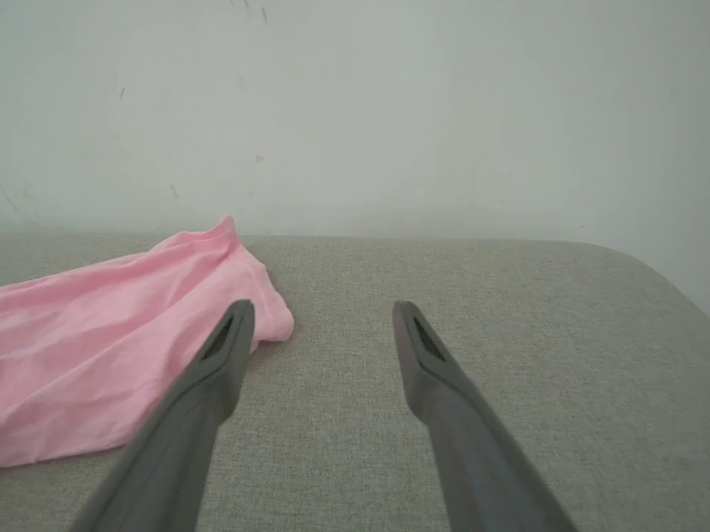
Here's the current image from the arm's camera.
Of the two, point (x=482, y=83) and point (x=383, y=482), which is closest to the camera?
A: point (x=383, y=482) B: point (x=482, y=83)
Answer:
A
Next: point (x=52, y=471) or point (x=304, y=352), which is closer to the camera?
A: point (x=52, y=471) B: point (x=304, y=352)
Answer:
A
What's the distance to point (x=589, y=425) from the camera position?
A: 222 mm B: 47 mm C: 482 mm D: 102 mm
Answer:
A
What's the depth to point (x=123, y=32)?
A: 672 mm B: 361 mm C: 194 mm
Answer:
B
